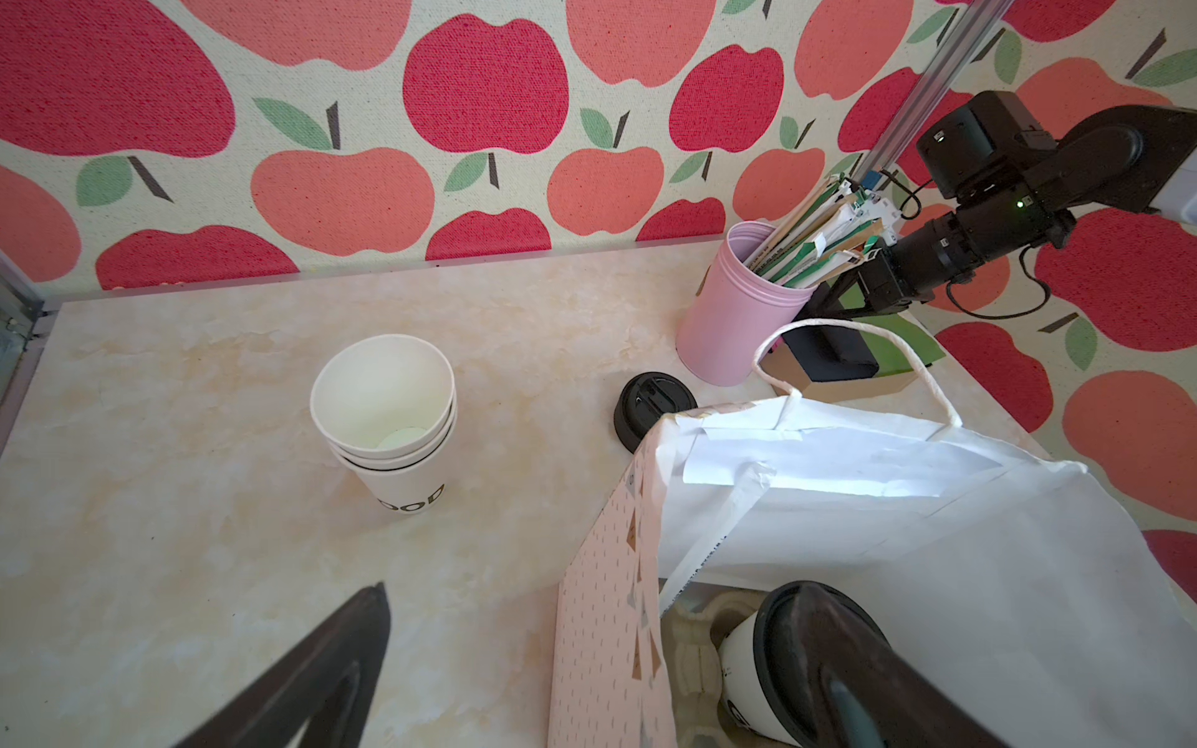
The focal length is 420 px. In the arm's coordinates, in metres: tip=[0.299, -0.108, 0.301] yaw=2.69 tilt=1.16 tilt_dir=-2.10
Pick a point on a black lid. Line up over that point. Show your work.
Black lid: at (654, 396)
Where the gripper would land: (521, 698)
Offset right in the picture ≈ 0.119 m
Offset up in the picture ≈ 0.241 m
Picture right, in the arm's axes = (cos(yaw), sin(yaw)) = (cos(2.69), sin(2.69)) = (-0.900, 0.436)
Picture up, in the arm's axes = (-sin(yaw), cos(yaw)) = (-0.436, -0.900)
Move = offset right × picture right + offset up × picture up = 0.119 × (-0.900, 0.436) + 0.241 × (-0.436, -0.900) = (-0.212, -0.165) m
New position = tip + move = (0.299, -0.108) + (-0.212, -0.165) = (0.087, -0.273) m
Length of the move = √((-0.212)² + (-0.165)²) = 0.269 m
Lined up already (within 0.02 m)? 0.269 ≥ 0.02, so no
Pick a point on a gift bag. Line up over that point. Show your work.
Gift bag: at (987, 551)
Where the gripper would land: (521, 698)
Offset right in the picture ≈ 0.237 m
Offset up in the picture ≈ 0.048 m
Picture right, in the arm's axes = (cos(yaw), sin(yaw)) = (cos(2.69), sin(2.69)) = (-0.900, 0.436)
Picture up, in the arm's axes = (-sin(yaw), cos(yaw)) = (-0.436, -0.900)
Move = offset right × picture right + offset up × picture up = 0.237 × (-0.900, 0.436) + 0.048 × (-0.436, -0.900) = (-0.234, 0.060) m
New position = tip + move = (0.299, -0.108) + (-0.234, 0.060) = (0.065, -0.048) m
Length of the move = √((-0.234)² + 0.060²) = 0.242 m
Lined up already (within 0.02 m)? 0.242 ≥ 0.02, so no
